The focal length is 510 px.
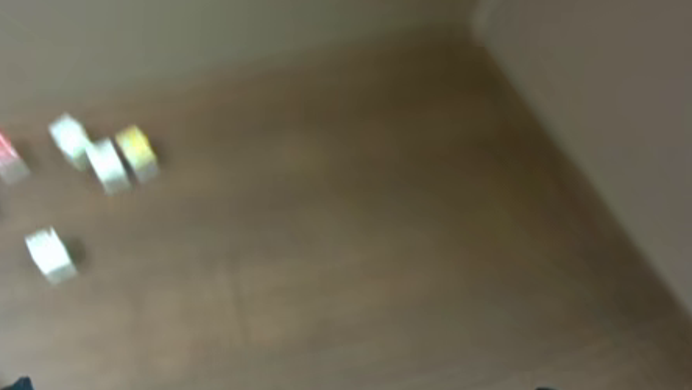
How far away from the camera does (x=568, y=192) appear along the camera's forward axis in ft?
2.304

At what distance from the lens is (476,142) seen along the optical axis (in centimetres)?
72.5

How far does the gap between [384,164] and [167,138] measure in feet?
0.933

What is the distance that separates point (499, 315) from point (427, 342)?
0.093 m

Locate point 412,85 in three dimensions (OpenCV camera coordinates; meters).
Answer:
(0.093, -0.159, 0.767)

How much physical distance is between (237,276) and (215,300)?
0.119 ft

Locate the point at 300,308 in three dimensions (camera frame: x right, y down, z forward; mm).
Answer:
(-51, 123, 544)

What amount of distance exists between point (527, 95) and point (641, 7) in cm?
19.3

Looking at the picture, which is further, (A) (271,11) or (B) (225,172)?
(A) (271,11)

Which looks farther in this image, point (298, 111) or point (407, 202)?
point (298, 111)

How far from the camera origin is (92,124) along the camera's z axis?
63.2 cm

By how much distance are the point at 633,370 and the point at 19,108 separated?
0.799 metres

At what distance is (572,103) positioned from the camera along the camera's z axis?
722mm

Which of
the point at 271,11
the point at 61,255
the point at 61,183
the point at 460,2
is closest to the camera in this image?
the point at 61,255

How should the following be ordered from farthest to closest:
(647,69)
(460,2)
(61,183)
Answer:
(460,2) → (647,69) → (61,183)

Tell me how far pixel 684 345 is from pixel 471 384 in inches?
10.23

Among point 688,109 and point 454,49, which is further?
point 454,49

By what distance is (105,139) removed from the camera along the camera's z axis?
0.621m

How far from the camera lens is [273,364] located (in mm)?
505

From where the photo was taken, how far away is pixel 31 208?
551 mm

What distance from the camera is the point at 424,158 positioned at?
2.274 ft

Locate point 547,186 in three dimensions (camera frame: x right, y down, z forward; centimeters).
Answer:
(26.1, -1.0, 70.3)

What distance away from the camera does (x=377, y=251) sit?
60.1 centimetres
